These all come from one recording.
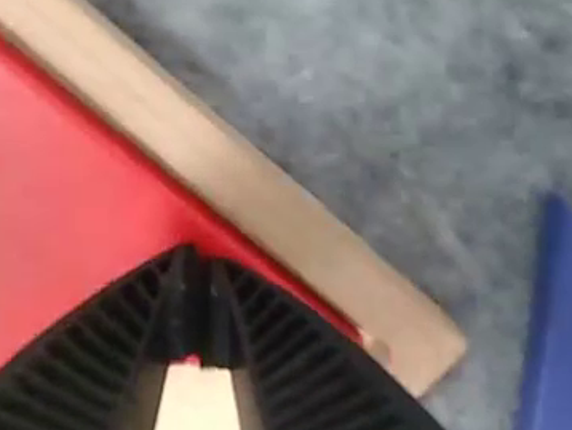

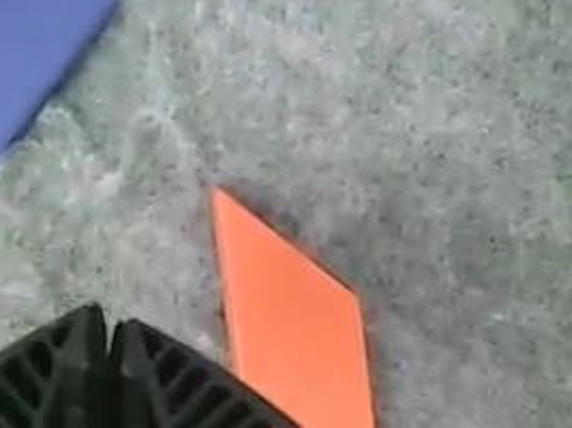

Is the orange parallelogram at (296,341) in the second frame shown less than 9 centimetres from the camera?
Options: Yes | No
No
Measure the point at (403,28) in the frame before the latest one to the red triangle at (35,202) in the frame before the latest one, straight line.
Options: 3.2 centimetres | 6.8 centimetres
6.8 centimetres
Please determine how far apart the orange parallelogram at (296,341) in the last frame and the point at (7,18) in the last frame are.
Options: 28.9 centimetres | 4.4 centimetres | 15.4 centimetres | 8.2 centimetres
8.2 centimetres
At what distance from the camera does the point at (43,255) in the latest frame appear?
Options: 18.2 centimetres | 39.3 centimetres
18.2 centimetres
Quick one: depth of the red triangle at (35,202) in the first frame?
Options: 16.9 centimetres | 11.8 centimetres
11.8 centimetres
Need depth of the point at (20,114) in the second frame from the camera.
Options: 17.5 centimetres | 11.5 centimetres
17.5 centimetres
